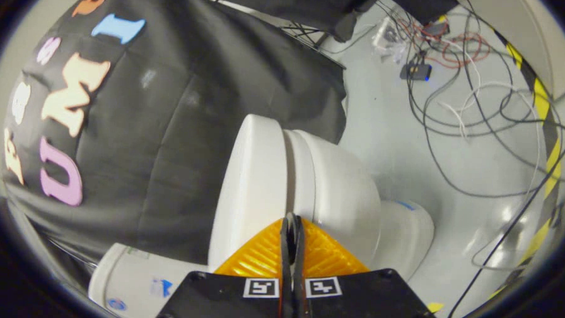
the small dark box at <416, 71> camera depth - 17.5 inches.
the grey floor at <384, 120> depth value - 22.8 inches.
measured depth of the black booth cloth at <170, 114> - 25.3 inches.
